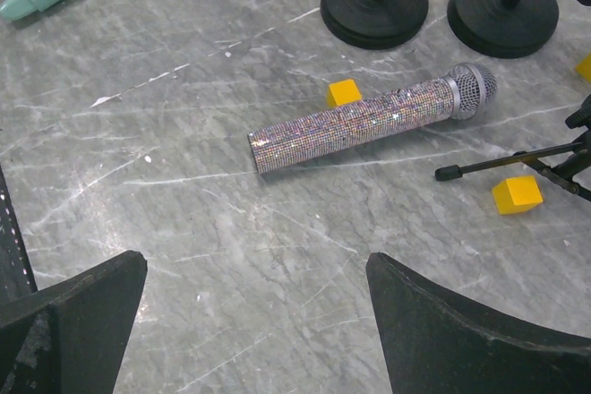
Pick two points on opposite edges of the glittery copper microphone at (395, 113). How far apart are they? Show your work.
True span ≈ 22.3 cm
Opposite edges: (254, 159), (495, 81)
Span in pixels = √((495 − 254)² + (159 − 81)²) = 253 px
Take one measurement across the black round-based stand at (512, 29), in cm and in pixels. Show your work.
True span ≈ 10.0 cm
Opposite edges: (452, 29), (555, 29)
Span in pixels = 555 − 452 = 103 px
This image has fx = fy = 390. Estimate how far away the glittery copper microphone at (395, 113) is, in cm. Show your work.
Depth = focal length × true span / span in pixels = 390 × 22.3 / 253 = 34.4 cm
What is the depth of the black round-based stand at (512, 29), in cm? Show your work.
Depth = focal length × true span / span in pixels = 390 × 10.0 / 103 = 37.9 cm
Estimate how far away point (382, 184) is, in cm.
36.1
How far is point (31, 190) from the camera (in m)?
0.370
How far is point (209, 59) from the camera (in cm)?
41.2
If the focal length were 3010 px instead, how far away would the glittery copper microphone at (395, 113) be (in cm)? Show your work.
Depth = focal length × true span / span in pixels = 3010 × 22.3 / 253 = 265.3 cm
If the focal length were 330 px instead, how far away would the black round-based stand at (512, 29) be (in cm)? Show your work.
Depth = focal length × true span / span in pixels = 330 × 10.0 / 103 = 32.0 cm
